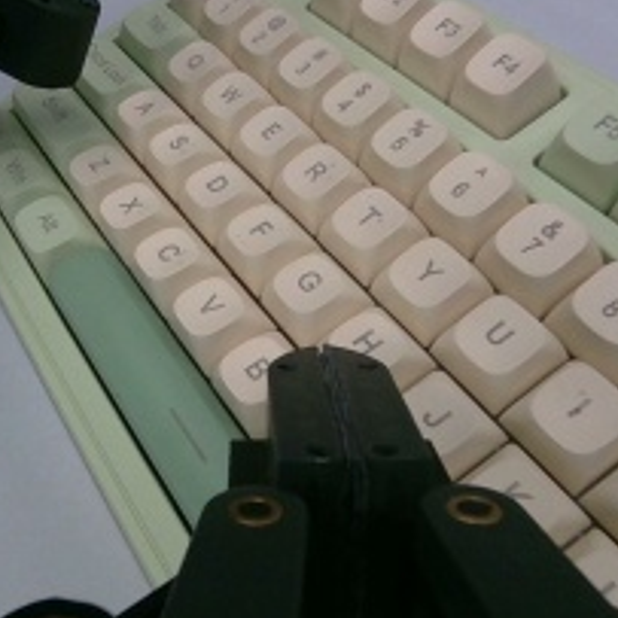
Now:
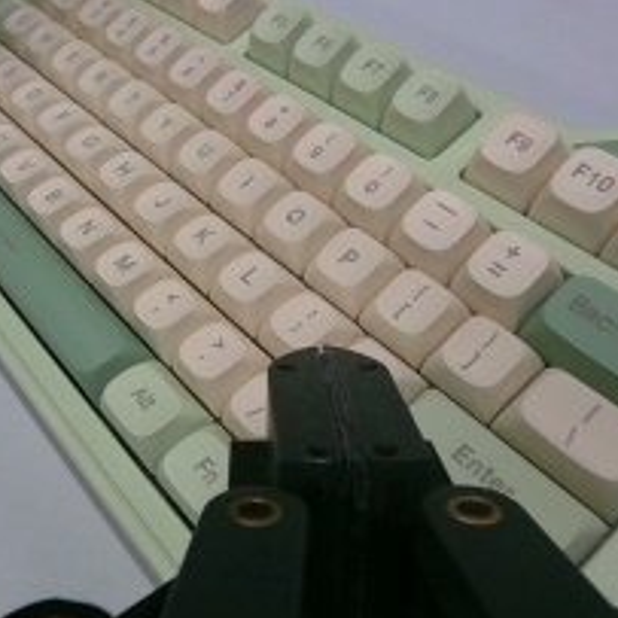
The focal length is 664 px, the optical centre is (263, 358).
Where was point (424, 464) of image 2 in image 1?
on the gripper
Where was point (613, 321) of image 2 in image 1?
out of view
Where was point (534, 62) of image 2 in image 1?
out of view
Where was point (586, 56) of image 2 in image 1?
out of view
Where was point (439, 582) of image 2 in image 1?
on the gripper
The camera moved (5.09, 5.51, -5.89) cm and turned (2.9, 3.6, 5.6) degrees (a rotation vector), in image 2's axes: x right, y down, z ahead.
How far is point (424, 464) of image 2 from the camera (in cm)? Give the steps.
In image 1: it moves with the camera, so can't triangulate
Depth ≈ 7.5 cm
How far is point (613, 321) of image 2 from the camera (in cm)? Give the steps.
In image 1: out of view, so can't triangulate
Depth ≈ 12.7 cm
